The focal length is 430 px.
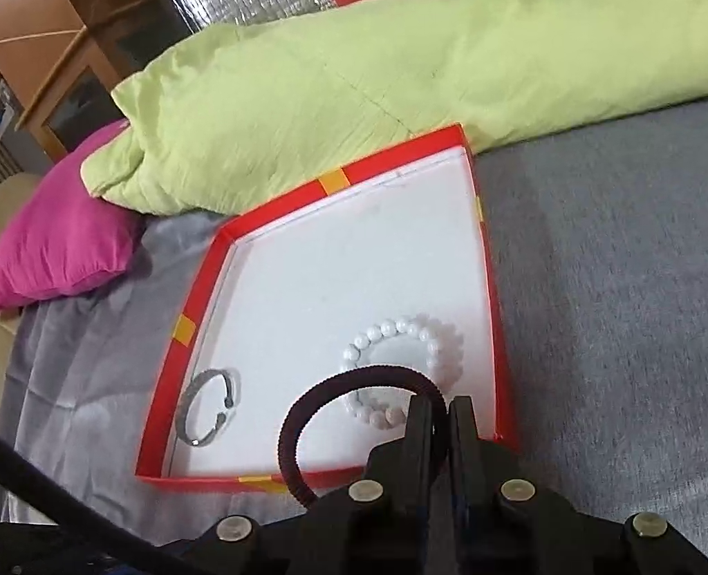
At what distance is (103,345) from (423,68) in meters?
0.528

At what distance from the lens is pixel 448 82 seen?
0.322m

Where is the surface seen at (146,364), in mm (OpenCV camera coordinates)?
(-219, 77, 402)

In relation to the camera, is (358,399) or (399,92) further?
(399,92)

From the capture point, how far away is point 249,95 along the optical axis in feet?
1.248

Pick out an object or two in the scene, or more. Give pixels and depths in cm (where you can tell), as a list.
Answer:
- dark hair tie (312,406)
- rolled green quilt (462,66): 31.0 cm
- metal bangle (211,404)
- shallow red box (189,325): 36.3 cm
- pink pillow (61,238)
- white bead bracelet (411,356)

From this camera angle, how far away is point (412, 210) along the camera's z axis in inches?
12.45

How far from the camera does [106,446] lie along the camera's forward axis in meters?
0.354

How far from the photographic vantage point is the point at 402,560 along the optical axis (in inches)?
2.58

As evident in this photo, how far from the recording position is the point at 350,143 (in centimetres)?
37.8

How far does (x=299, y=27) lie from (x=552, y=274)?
0.354m

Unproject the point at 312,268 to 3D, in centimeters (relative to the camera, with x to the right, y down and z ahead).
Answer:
(-3.3, -1.5, 33.7)

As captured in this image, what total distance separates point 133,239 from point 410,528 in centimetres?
62.5

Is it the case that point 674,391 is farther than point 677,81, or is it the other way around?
point 677,81

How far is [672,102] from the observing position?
0.251m

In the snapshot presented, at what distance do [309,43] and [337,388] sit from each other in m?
0.349

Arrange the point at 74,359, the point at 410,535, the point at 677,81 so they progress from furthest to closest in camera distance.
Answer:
the point at 74,359 > the point at 677,81 > the point at 410,535

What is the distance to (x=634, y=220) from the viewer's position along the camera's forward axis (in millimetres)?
211
